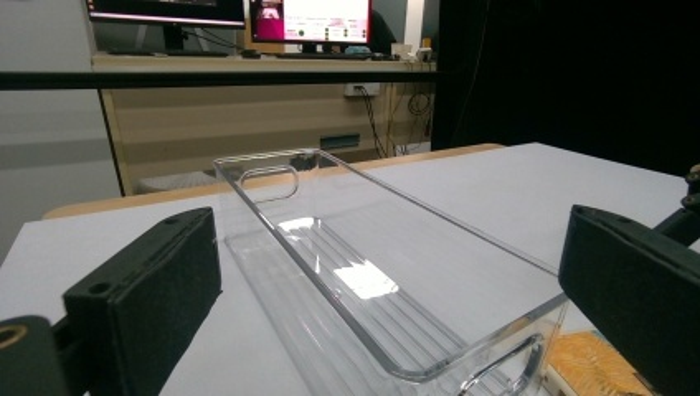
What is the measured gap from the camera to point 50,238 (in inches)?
12.57

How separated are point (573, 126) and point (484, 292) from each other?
1342mm

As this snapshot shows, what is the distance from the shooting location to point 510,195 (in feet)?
1.471

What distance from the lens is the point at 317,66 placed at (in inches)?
58.09

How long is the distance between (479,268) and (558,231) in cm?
21.5

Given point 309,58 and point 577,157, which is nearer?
point 577,157

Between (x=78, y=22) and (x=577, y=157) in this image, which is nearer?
(x=577, y=157)

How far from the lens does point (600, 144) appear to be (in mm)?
1206

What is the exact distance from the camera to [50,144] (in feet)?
3.703

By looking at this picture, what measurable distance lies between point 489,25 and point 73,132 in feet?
5.132

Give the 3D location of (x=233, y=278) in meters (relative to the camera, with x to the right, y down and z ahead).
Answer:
(-0.092, 0.063, 0.281)

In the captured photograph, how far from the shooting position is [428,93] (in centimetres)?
186.2

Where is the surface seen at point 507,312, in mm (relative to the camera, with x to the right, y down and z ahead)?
(82, 60, 187)

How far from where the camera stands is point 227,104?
1.388 m

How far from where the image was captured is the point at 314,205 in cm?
34.5

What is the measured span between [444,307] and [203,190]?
374mm

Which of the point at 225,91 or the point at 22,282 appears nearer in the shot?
the point at 22,282

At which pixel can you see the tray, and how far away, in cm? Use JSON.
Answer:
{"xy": [364, 279], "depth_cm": 27.0}
